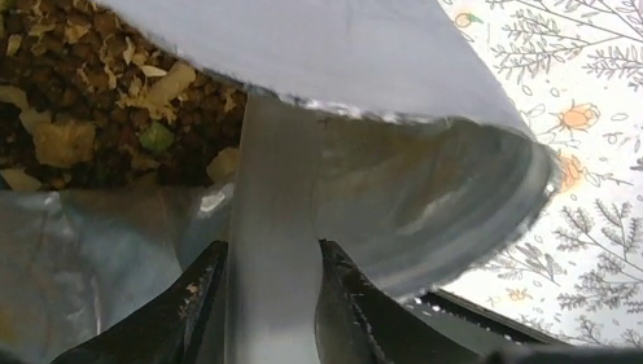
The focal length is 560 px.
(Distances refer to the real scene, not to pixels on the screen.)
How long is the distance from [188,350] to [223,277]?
42 mm

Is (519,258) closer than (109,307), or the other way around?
(109,307)

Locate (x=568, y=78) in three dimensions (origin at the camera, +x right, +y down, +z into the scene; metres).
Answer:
(0.142, -0.060, 0.336)

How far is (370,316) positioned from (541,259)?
33.3cm

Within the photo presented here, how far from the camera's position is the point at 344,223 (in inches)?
6.51

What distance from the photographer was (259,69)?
0.329 feet

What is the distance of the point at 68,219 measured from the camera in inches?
8.26

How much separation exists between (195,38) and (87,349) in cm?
5.4

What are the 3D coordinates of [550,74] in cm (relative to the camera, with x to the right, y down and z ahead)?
(13.2, -6.3, 33.6)

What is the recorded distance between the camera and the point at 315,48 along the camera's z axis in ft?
0.357

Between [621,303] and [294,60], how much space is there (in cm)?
37.5

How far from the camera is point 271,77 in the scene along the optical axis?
0.100 m

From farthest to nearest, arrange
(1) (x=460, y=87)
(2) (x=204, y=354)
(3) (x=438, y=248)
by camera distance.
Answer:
(3) (x=438, y=248) > (1) (x=460, y=87) > (2) (x=204, y=354)

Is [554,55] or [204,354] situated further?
[554,55]

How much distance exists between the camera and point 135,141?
0.233 m

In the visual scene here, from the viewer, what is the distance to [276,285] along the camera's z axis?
5.03 inches

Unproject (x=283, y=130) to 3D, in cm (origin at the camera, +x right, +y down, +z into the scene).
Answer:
(-1.1, -1.4, 14.9)

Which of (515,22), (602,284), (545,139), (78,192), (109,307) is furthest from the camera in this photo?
(602,284)

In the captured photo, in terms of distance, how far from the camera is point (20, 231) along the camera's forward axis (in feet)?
0.662

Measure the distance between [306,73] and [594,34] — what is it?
0.899ft

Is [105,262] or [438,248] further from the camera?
[105,262]

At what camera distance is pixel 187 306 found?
0.096 meters

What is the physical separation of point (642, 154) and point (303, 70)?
31.2 centimetres
